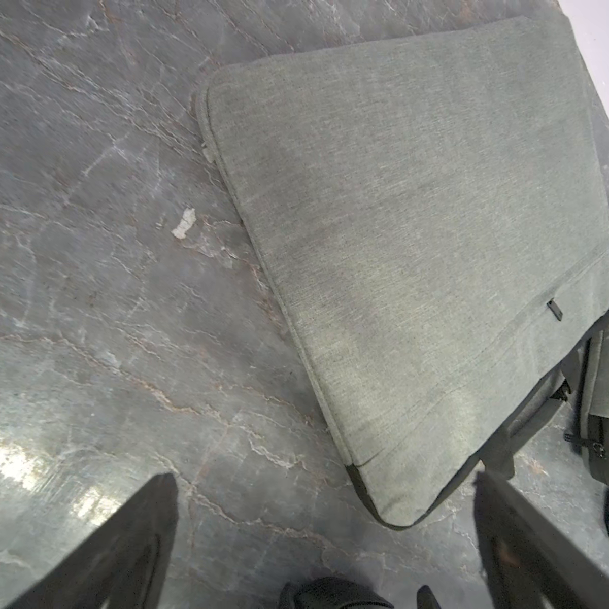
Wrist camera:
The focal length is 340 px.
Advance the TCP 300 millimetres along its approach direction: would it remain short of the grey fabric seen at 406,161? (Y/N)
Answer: N
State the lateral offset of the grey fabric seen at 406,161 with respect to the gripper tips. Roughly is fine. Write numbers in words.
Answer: right: fifty-nine millimetres
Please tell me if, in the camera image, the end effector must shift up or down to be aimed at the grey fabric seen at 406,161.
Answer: up
